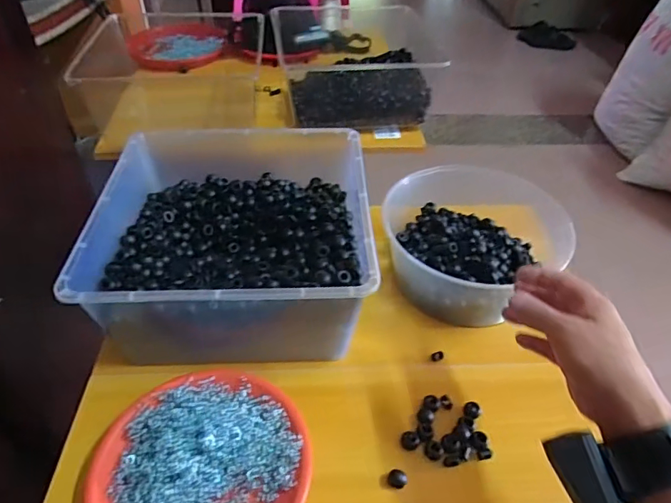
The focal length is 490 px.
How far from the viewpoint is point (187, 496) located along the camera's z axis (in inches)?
17.25

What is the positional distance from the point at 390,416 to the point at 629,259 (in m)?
1.46

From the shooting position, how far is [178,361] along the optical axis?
1.825 ft

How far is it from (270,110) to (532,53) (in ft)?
5.35

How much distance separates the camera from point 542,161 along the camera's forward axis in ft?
5.43

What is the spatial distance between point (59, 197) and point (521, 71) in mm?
2007

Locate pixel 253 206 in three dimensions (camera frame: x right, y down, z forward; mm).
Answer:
(-109, -59, 653)

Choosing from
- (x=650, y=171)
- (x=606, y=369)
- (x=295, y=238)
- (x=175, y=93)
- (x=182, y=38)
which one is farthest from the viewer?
(x=650, y=171)

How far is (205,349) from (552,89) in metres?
1.97

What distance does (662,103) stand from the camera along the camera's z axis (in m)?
1.47

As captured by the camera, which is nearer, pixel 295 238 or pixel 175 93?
pixel 295 238

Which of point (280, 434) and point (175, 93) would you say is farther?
point (175, 93)

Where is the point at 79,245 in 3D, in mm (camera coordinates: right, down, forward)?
(-255, -6, 490)

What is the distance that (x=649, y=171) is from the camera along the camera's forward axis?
4.958ft

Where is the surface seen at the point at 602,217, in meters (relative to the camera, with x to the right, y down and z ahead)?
(0.893, -0.114, 1.638)

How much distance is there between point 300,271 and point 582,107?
1.75 m

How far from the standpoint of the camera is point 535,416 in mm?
493

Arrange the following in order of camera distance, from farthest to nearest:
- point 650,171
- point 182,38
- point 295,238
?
1. point 650,171
2. point 182,38
3. point 295,238

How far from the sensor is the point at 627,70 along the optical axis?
1.56m

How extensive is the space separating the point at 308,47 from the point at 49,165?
64.1cm

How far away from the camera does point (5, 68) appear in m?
0.59

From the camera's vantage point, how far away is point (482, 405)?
1.701 ft

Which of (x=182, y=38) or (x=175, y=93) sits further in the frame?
(x=182, y=38)
